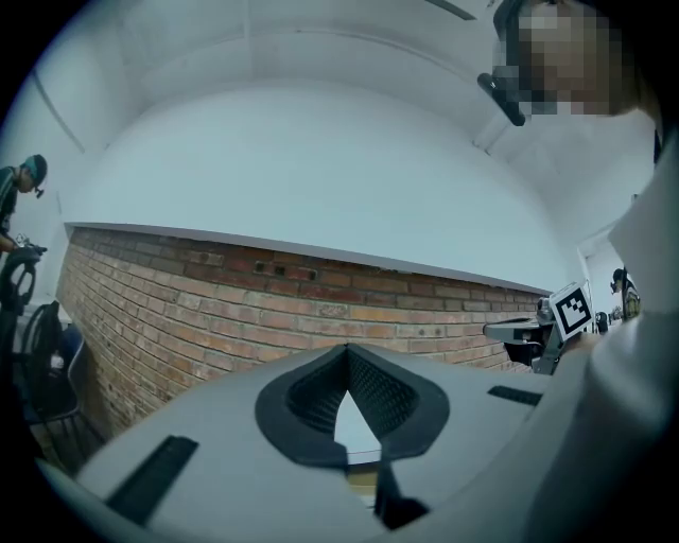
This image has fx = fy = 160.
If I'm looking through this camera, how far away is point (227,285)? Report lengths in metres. roughly 0.509 m
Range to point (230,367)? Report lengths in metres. roughly 0.428 m
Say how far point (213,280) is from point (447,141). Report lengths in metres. roughly 1.658 m
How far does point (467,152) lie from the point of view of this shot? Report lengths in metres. roughly 0.908 m
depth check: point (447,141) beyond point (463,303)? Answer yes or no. yes
